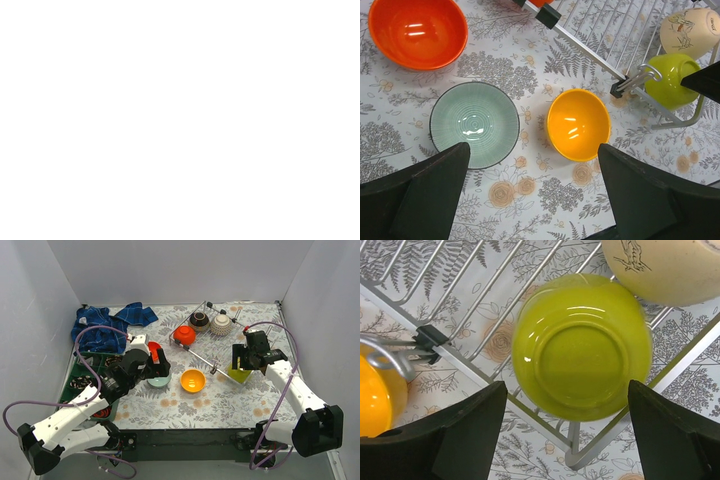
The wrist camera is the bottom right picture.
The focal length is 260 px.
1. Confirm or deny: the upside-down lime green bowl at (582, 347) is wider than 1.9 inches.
yes
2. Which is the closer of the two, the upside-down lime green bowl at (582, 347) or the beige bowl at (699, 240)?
The beige bowl, by the look of it.
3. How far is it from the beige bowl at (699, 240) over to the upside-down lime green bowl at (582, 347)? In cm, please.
Close to 8.2 centimetres.
